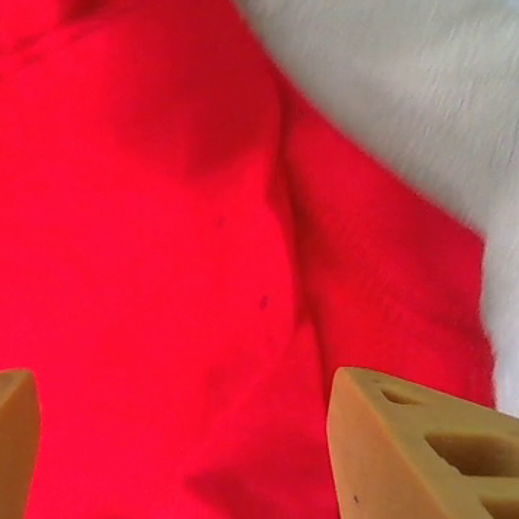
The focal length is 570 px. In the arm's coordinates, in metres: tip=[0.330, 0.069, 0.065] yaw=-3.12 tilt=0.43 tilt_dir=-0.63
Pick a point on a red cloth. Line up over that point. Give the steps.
Red cloth: pixel (15, 142)
Spot straight below the gripper: (258, 285)
Gap right in the picture ≈ -0.068 m
Gap up in the picture ≈ 0.033 m
Picture right, in the arm's axes = (cos(yaw), sin(yaw)) = (cos(-3.12), sin(-3.12)) = (-1.000, -0.022)
Picture up, in the arm's axes = (-sin(yaw), cos(yaw)) = (0.022, -1.000)
Move = gap right × picture right + gap up × picture up = -0.068 × (-1.000, -0.022) + 0.033 × (0.022, -1.000) = (0.069, -0.032) m
Goal = tip + move = (0.330, 0.069) + (0.069, -0.032) = (0.399, 0.037) m
Distance to move = √(0.069² + (-0.032)²) = 0.076 m
Lined up before moving (within 0.02 m)? 0.076 ≥ 0.02, so no
